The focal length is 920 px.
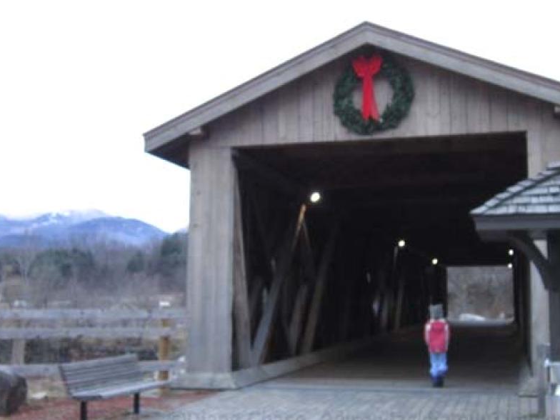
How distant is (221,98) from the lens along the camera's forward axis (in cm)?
1332

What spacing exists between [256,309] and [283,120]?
160 inches

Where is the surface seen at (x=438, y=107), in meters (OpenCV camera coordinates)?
(2.20, -1.42, 12.78)

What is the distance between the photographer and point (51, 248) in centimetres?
4468

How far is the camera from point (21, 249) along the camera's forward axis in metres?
42.1

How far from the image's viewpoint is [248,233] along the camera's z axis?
15211 mm

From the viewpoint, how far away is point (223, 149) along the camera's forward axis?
44.9 feet

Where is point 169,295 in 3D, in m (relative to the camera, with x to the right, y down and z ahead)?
(-4.95, 3.83, 41.47)

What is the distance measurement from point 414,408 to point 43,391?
5.74 metres

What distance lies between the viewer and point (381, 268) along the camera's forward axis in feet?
82.4

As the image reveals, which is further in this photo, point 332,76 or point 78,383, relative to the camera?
point 332,76

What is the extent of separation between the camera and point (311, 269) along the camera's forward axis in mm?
17978

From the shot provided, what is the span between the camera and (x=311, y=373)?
1589cm

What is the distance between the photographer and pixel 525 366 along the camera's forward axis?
623 inches

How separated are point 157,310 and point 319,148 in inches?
135

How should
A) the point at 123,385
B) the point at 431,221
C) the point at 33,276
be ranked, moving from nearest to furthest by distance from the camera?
the point at 123,385 → the point at 431,221 → the point at 33,276

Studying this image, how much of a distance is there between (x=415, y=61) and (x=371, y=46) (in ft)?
2.24

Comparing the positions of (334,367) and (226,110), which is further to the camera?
(334,367)

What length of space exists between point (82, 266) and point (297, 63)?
33072 millimetres

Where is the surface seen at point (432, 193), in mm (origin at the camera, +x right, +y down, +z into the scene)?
(3240, -342, 19554)

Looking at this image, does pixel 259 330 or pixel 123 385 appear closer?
pixel 123 385

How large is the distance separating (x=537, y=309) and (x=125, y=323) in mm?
17010

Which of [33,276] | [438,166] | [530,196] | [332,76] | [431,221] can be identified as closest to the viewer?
[530,196]
